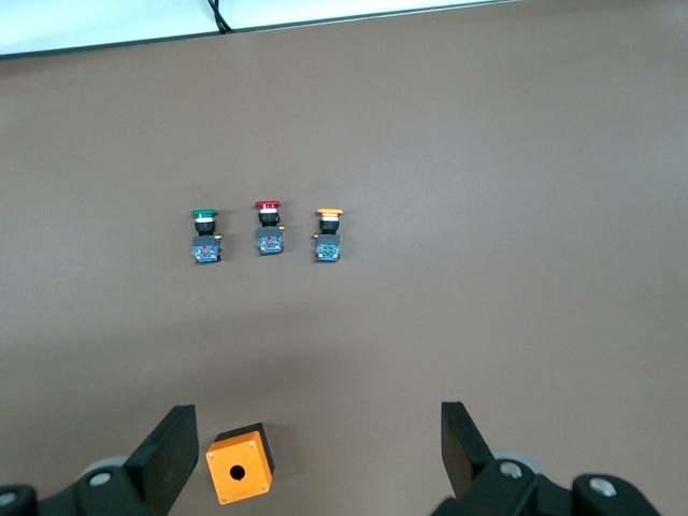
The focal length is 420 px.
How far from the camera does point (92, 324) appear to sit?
63.3 centimetres

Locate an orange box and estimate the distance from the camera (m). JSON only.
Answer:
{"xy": [239, 464], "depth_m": 0.585}

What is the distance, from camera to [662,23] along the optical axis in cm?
64.8

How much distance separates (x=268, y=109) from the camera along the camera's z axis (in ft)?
2.08

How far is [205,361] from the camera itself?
0.64 meters

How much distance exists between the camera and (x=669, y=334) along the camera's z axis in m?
0.66

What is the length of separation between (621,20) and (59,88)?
0.87m

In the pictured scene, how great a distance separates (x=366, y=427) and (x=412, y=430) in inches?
2.88

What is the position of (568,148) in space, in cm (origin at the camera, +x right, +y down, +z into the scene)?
(34.8, -17.4, 64.9)

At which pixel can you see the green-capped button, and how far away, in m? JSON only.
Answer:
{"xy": [205, 234], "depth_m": 0.617}

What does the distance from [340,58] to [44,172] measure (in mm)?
482

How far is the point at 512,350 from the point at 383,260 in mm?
250

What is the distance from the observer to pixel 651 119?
2.136 feet

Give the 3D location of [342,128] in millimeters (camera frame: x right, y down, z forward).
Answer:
(-7, -201, 638)

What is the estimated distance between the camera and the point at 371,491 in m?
0.65

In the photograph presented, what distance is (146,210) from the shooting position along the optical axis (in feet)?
2.07
